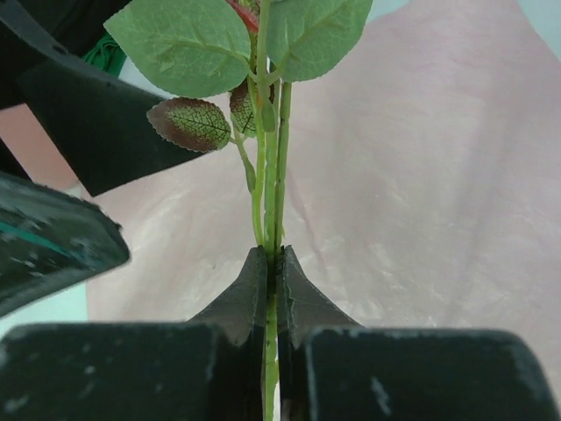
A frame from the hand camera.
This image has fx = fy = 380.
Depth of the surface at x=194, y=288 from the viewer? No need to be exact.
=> 38cm.
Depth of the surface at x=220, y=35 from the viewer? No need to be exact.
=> 11cm.
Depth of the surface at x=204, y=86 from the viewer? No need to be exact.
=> 12cm.
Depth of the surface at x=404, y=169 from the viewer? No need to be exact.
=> 35cm.
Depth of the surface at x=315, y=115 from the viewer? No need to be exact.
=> 40cm.
